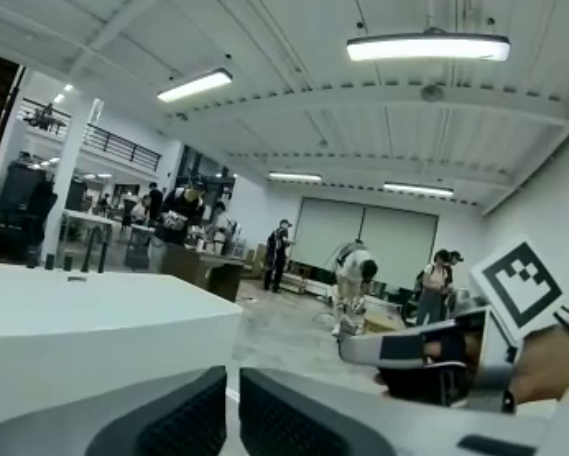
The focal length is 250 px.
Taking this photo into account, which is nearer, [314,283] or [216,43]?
[216,43]

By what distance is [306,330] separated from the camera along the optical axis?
327.7cm

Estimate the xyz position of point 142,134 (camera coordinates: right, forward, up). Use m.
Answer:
(-3.562, 5.546, 2.516)

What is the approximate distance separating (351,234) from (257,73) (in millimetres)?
3732

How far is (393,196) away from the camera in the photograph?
17.637ft

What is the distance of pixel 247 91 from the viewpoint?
10.406 ft

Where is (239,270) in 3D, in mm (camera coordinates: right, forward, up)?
(-506, 2761, -488)

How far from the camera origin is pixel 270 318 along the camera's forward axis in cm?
332.2

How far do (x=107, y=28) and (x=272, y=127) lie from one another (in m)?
2.833

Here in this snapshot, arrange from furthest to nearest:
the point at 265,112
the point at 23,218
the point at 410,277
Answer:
the point at 410,277
the point at 265,112
the point at 23,218

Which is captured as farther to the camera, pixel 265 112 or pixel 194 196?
pixel 265 112

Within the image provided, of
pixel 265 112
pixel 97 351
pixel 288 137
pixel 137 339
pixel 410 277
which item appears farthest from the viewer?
pixel 410 277

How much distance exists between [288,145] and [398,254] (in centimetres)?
323.0

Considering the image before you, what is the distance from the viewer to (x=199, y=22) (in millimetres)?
1954

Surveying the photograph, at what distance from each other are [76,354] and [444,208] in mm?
6143

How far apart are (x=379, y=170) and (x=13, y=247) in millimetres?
5808

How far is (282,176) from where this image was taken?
5.157 metres

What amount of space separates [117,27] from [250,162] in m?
3.466

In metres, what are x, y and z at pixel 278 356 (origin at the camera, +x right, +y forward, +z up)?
(-0.020, 2.186, -1.207)

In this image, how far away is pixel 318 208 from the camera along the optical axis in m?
5.566

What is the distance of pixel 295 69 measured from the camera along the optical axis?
2595mm

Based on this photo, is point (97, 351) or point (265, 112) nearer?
point (97, 351)

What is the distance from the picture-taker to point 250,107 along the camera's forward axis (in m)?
3.349
